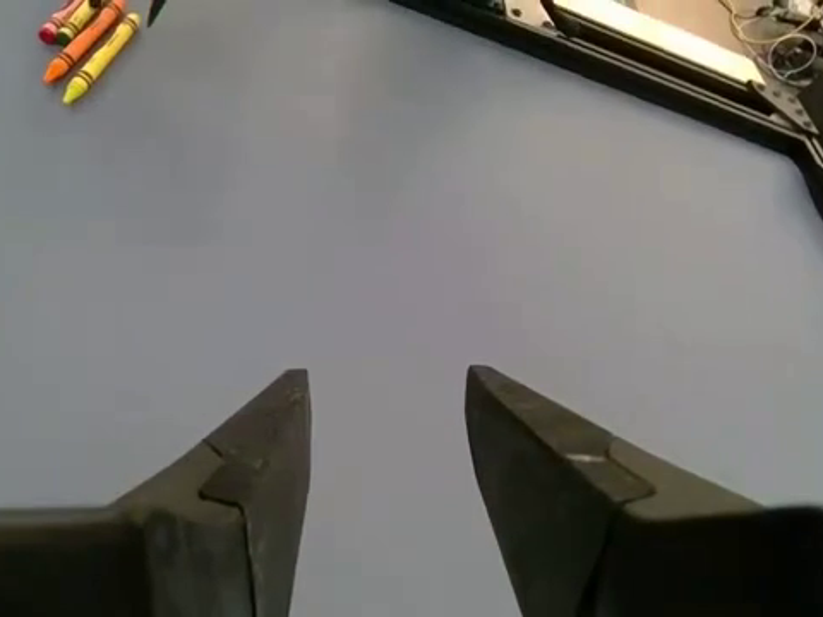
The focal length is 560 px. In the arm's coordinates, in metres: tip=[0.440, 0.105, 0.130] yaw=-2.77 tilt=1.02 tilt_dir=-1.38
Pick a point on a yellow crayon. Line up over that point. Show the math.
Yellow crayon: at (126, 28)
Spot straight below the gripper: (263, 548)
Offset right in the picture ≈ -0.109 m
Offset up in the picture ≈ 0.284 m
Picture right, in the arm's axes = (cos(yaw), sin(yaw)) = (cos(-2.77), sin(-2.77)) = (-0.932, -0.363)
Picture up, in the arm's axes = (-sin(yaw), cos(yaw)) = (0.363, -0.932)
Move = offset right × picture right + offset up × picture up = -0.109 × (-0.932, -0.363) + 0.284 × (0.363, -0.932) = (0.205, -0.225) m
New position = tip + move = (0.440, 0.105) + (0.205, -0.225) = (0.645, -0.120) m
Length of the move = √(0.205² + (-0.225)²) = 0.304 m
Lined up already (within 0.02 m)? 0.304 ≥ 0.02, so no
